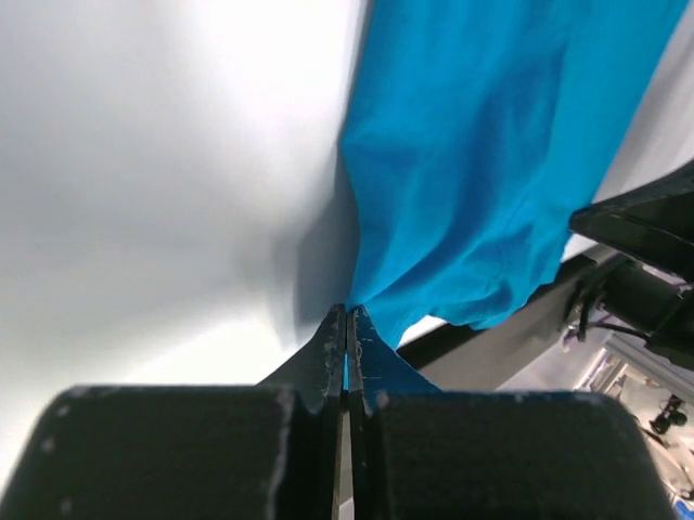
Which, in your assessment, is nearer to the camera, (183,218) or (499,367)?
(183,218)

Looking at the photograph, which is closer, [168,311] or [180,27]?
[180,27]

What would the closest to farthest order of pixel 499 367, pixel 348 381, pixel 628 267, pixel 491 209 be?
pixel 348 381 → pixel 491 209 → pixel 499 367 → pixel 628 267

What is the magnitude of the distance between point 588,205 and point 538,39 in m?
0.165

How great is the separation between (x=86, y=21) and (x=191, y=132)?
30 millimetres

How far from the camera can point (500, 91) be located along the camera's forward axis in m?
0.167

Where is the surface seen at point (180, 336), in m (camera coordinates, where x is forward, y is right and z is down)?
(0.135, -0.055, 0.025)

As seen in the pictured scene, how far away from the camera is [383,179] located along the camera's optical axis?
149 millimetres

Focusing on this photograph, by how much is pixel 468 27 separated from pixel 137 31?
0.338 feet

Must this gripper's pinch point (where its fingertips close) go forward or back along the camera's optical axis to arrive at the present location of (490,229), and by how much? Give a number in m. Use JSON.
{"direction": "forward", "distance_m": 0.057}

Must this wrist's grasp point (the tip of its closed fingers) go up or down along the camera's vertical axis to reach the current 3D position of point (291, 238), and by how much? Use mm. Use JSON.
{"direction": "up", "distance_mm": 25}

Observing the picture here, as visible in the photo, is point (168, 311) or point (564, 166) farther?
point (564, 166)

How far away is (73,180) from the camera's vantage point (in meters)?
0.092

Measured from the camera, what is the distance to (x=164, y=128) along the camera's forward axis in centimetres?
9.9

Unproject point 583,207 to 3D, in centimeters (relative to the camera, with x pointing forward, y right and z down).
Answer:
(29.0, 16.3, -3.6)

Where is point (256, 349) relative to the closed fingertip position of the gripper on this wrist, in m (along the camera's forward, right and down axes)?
(0.013, -0.035, 0.017)

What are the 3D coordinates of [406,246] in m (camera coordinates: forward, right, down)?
(0.170, 0.023, -0.005)

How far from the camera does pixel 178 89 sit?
9.6 cm

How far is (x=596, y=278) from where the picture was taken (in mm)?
443

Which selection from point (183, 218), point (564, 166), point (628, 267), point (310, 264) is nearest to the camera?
point (183, 218)

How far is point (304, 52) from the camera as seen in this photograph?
0.366 ft

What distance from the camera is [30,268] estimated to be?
0.096 metres

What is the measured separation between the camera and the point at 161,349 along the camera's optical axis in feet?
0.435

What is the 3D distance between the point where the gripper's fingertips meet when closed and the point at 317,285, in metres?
0.022

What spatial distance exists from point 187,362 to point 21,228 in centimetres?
6.9

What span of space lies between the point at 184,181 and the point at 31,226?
0.035m

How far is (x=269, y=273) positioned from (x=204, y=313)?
0.025 metres
